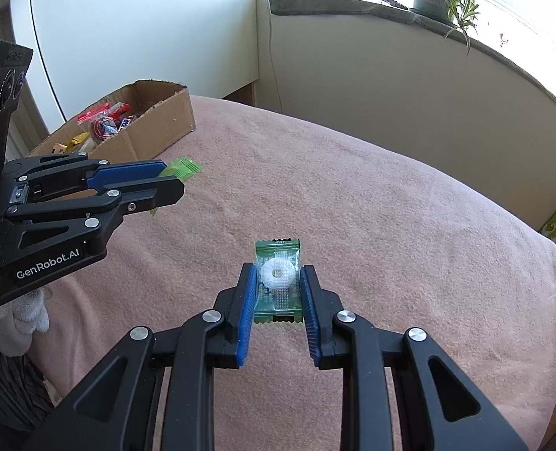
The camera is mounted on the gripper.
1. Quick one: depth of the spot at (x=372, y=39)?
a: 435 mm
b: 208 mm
a
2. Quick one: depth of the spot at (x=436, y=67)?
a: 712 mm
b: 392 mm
b
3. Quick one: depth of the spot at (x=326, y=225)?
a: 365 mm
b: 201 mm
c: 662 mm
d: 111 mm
b
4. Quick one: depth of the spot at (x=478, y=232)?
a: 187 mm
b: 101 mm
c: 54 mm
a
